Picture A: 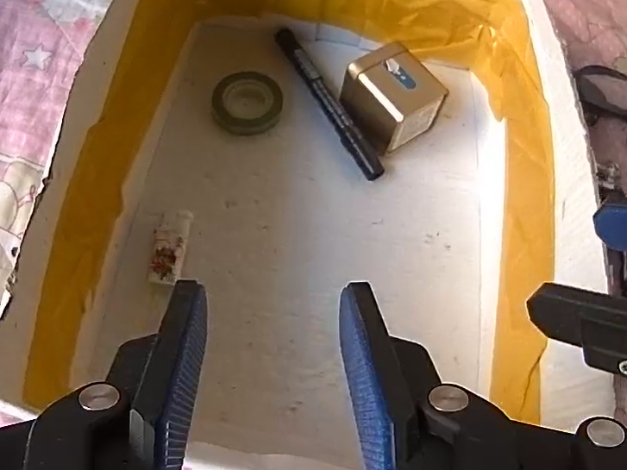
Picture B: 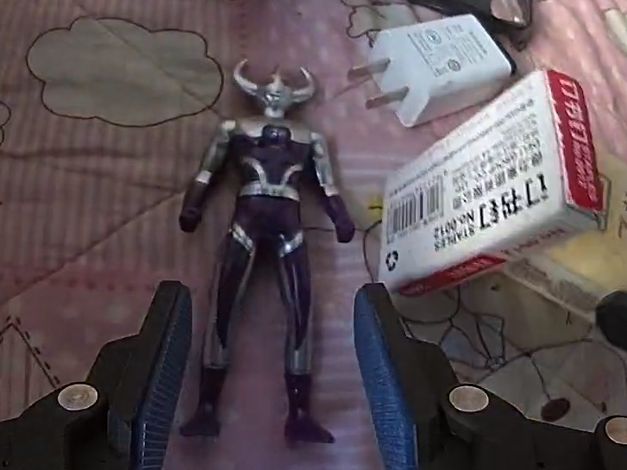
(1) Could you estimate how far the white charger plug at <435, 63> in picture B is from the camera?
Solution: That's 16.7 centimetres.
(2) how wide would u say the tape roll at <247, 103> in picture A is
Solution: Roughly 4.8 centimetres.
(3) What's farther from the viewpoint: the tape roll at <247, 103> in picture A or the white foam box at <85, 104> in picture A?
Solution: That's the tape roll.
